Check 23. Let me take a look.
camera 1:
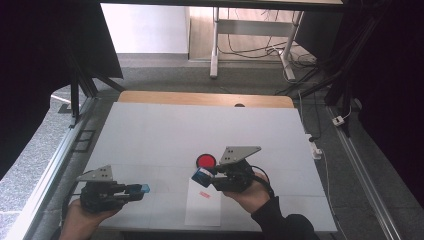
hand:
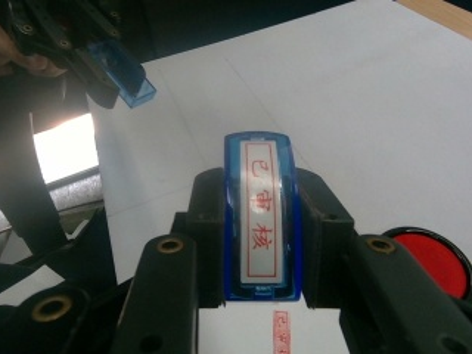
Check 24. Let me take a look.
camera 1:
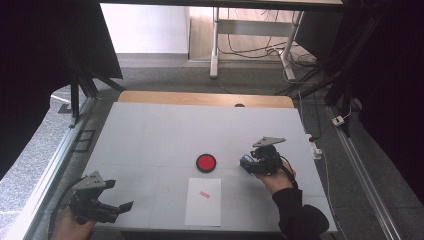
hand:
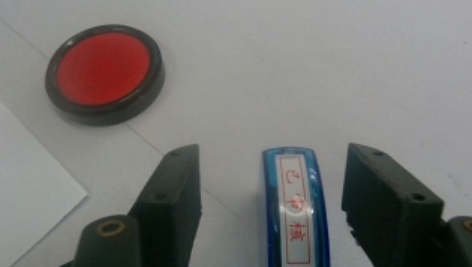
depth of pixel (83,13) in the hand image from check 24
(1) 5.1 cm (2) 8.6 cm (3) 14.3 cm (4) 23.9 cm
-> 4
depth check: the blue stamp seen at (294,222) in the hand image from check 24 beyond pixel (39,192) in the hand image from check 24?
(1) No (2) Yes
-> 1
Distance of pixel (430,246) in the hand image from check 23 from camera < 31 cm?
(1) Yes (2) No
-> 1
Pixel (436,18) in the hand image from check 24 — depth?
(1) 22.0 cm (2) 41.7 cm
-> 1
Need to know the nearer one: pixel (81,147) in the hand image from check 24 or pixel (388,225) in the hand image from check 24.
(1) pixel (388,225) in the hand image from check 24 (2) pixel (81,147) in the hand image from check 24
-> 1
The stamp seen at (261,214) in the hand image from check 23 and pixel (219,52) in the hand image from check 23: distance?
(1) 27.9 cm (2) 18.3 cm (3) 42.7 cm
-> 3
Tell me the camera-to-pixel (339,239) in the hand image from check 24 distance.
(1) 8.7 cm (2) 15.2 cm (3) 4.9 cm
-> 2
